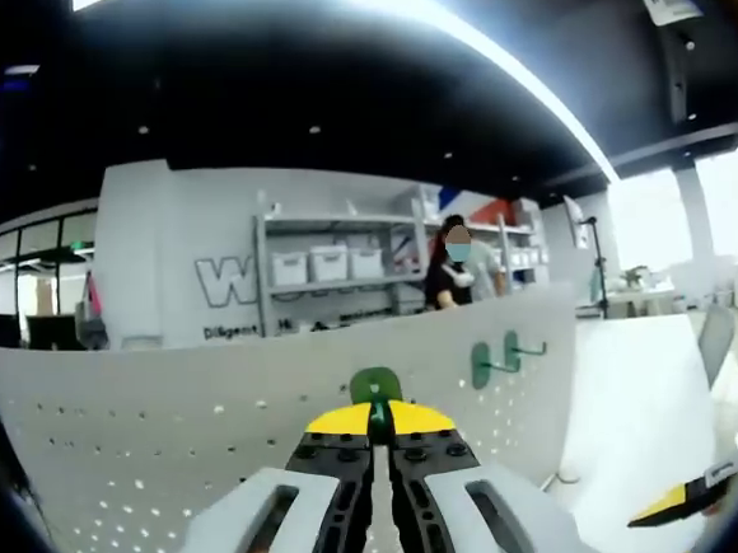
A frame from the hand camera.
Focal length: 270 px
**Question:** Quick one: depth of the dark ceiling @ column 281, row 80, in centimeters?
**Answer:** 161.5

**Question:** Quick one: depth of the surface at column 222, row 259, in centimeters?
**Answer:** 228.3

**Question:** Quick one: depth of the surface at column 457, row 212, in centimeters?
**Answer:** 379.1

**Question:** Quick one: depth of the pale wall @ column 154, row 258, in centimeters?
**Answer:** 193.6

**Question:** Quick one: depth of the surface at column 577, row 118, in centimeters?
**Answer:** 180.2

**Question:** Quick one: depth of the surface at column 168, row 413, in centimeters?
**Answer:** 10.6

